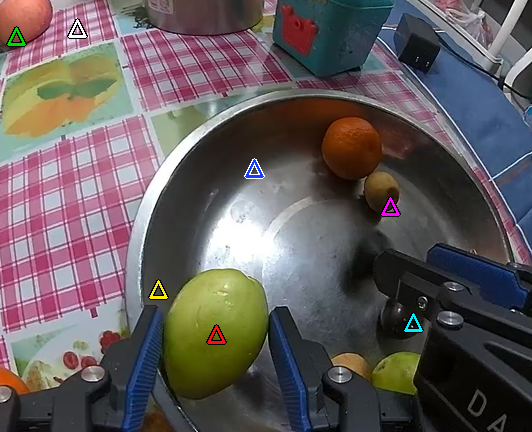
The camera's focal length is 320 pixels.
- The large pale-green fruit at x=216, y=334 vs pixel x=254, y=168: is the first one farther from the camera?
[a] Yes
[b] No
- [b] No
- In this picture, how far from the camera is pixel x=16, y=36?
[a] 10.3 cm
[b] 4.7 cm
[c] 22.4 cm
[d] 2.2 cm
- [c] 22.4 cm
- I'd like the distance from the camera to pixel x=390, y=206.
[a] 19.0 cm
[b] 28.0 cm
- [a] 19.0 cm
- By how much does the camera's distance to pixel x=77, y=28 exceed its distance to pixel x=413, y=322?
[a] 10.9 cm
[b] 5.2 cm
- [a] 10.9 cm
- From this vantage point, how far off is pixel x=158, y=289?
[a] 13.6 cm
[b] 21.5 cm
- [a] 13.6 cm
